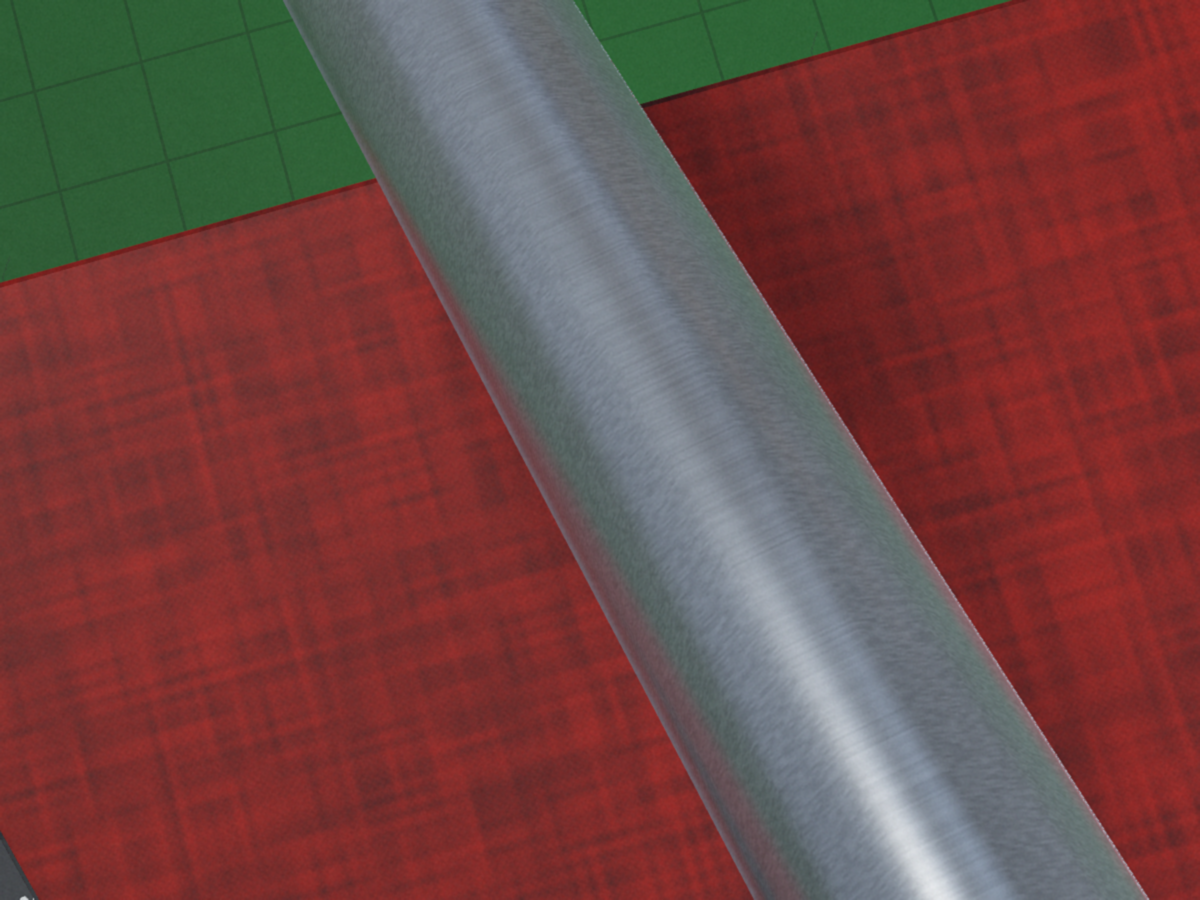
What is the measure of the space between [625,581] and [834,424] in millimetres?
39

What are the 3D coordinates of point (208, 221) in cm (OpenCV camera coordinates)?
(-16.6, -9.7, 154.3)

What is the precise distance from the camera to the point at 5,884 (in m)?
0.80

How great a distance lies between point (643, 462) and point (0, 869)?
32.7 centimetres

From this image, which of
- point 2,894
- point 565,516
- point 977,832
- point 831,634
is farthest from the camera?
point 2,894

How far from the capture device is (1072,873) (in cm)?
44.6

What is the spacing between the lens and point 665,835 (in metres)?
0.80

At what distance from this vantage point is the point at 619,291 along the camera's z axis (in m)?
0.54

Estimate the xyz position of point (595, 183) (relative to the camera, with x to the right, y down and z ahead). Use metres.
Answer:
(-0.001, -0.041, 0.559)

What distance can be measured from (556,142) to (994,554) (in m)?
0.28

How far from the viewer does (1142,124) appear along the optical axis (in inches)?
33.27

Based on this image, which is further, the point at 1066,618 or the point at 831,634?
the point at 1066,618

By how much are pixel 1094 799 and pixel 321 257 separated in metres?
0.22

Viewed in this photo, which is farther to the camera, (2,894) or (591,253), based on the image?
(2,894)

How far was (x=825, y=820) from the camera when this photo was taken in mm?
461

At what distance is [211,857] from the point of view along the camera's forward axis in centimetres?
80.7

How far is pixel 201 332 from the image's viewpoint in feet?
2.76

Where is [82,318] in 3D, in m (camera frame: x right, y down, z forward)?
(-0.120, -0.030, 0.843)

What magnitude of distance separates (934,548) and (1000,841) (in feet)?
1.22

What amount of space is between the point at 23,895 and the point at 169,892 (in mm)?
32

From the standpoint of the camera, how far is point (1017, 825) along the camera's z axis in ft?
1.48

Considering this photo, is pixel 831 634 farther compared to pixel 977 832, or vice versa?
pixel 831 634

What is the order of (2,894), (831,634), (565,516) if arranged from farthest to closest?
(2,894) → (565,516) → (831,634)
